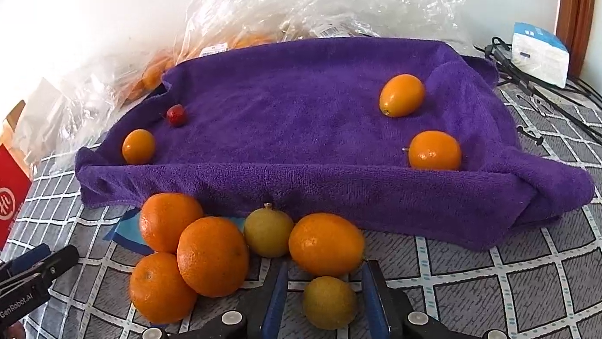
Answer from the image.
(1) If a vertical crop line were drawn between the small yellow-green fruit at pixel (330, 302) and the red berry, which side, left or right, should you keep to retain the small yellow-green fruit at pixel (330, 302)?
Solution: Right
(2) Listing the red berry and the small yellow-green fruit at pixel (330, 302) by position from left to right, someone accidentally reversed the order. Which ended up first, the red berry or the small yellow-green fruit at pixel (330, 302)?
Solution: The small yellow-green fruit
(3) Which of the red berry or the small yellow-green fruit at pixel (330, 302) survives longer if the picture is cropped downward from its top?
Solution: The small yellow-green fruit
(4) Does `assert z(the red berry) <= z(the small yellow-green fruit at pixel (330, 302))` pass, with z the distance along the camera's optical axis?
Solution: No
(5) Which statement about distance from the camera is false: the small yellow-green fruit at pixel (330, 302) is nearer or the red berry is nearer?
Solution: The red berry is nearer
